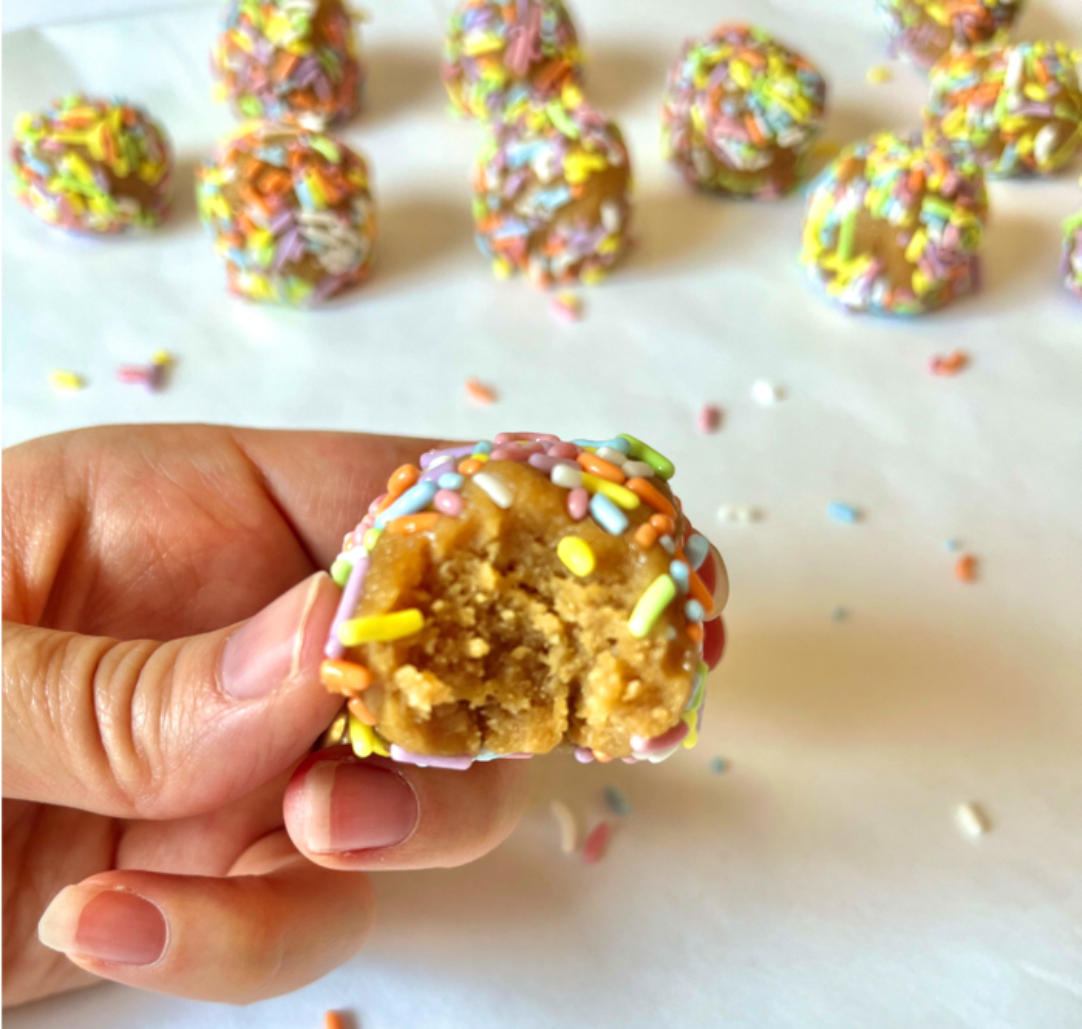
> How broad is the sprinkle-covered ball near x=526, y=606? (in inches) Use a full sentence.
The sprinkle-covered ball near x=526, y=606 is approximately 1.5 inches in width.
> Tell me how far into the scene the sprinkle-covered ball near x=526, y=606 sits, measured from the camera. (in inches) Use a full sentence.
The depth of the sprinkle-covered ball near x=526, y=606 is 5.8 inches.
